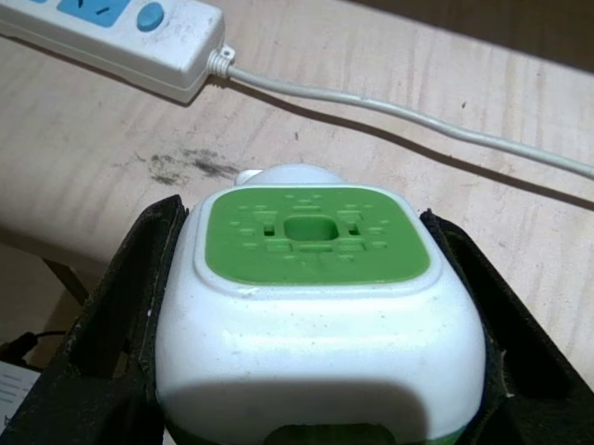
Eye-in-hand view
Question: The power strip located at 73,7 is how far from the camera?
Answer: 289 mm.

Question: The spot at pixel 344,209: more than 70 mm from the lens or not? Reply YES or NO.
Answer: YES.

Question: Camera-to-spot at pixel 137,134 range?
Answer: 296 mm.

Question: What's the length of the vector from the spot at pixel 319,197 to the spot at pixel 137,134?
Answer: 222 mm.

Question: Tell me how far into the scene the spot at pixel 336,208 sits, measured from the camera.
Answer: 96 mm.

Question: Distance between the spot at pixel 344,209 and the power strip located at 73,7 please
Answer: 261 mm.

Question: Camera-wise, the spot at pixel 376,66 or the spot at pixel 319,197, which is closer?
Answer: The spot at pixel 319,197.

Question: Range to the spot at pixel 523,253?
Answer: 297 mm.

